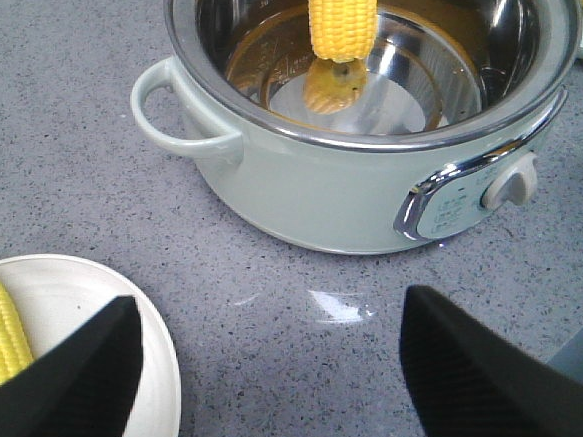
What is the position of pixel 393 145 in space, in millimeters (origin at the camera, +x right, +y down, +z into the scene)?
(48, -35, 236)

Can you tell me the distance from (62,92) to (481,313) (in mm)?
369

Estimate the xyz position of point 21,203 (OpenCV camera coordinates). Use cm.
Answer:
(-19.9, -1.1, 35.9)

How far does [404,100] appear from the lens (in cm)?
39.1

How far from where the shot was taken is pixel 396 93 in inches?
15.52

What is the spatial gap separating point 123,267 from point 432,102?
10.19 inches

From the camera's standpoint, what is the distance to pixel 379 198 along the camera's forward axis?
0.271 metres

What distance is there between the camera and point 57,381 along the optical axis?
0.079m

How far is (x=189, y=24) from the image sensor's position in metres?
0.273

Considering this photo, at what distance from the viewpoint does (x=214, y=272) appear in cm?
33.5

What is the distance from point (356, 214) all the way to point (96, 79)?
0.274 metres

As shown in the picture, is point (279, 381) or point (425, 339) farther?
point (279, 381)

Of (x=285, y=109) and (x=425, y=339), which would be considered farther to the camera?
(x=285, y=109)

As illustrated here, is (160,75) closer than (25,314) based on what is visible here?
Yes

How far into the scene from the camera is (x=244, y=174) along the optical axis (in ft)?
0.947

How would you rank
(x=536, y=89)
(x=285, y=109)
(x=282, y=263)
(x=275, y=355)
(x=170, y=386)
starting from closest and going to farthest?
(x=536, y=89) → (x=170, y=386) → (x=275, y=355) → (x=282, y=263) → (x=285, y=109)

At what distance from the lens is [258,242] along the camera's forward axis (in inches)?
13.66

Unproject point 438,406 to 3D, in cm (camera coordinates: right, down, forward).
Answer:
(2.8, 3.6, 9.9)

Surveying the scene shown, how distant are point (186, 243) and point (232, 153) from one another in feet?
0.332

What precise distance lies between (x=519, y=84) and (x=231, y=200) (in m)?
0.178

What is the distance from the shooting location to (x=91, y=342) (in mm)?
91

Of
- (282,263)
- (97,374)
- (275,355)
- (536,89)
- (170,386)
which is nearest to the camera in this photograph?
(97,374)

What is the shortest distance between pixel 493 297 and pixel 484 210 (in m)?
0.069
